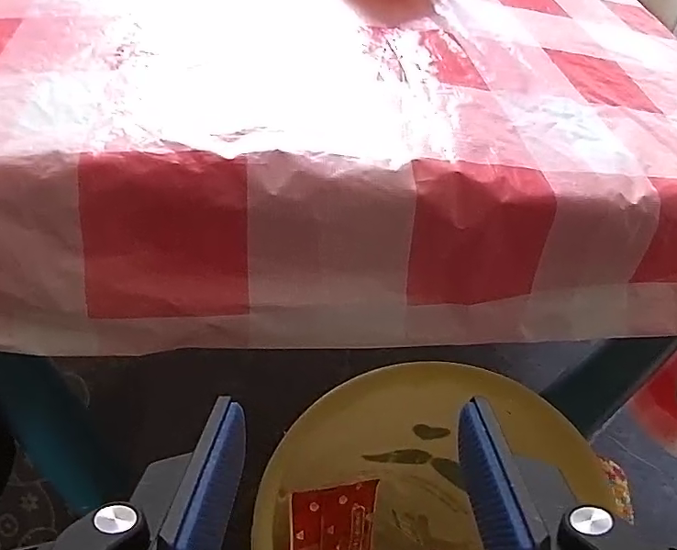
Tell me which of pixel [569, 194] and pixel [61, 162] sits nearer to the lens.
That's pixel [61, 162].
Estimate the camera's range to pixel [371, 273].
7.5 inches from the camera.
which one is more distant pixel [664, 112] or pixel [191, 528]
Pixel [664, 112] is farther.
How far is pixel [191, 528] away from pixel [375, 314]?
I get 5.0 inches.
So is pixel [375, 314] further from the camera than 14 inches, would you say?
no
Tell me the distance between pixel [61, 162] and pixel [396, 12].
7.6 inches or so.
How far is pixel [396, 12] from where the picture was taken?
Looks like 10.8 inches.
